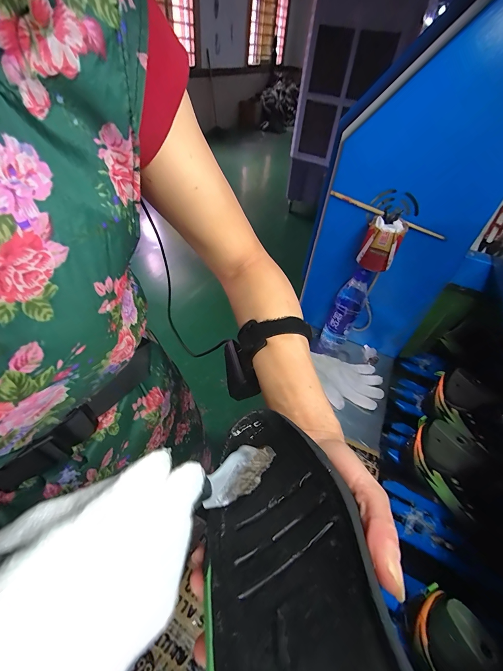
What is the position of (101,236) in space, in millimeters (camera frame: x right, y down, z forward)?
(-92, -61, 179)

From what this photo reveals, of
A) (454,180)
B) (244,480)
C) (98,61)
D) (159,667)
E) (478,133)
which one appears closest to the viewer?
(98,61)

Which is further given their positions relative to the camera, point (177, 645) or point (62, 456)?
point (177, 645)

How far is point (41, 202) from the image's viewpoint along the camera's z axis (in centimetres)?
14.7

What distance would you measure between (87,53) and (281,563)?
29.0 centimetres

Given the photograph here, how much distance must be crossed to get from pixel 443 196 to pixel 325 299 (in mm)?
321

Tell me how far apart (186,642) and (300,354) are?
0.412 m

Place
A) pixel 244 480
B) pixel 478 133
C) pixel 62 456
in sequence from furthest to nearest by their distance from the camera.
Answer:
pixel 478 133, pixel 62 456, pixel 244 480

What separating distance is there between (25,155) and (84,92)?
4.6 cm

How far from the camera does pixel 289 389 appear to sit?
26.4 cm

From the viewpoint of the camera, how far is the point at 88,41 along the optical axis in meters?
0.139

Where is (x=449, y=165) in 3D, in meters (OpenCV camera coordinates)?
(0.386, -0.331, 0.568)

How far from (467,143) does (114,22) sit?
0.608 meters

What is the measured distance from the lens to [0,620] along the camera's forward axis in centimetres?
10.6

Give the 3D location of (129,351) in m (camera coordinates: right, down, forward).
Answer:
(-0.104, 0.014, 0.248)

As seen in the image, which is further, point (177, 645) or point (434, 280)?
point (434, 280)

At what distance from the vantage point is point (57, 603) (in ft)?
0.386

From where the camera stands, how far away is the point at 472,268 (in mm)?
551

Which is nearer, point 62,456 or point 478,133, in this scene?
point 62,456

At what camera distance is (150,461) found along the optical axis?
0.551ft

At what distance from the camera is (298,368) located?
27.2 centimetres

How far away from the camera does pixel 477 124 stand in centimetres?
48.2

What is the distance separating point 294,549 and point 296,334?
17.8 centimetres
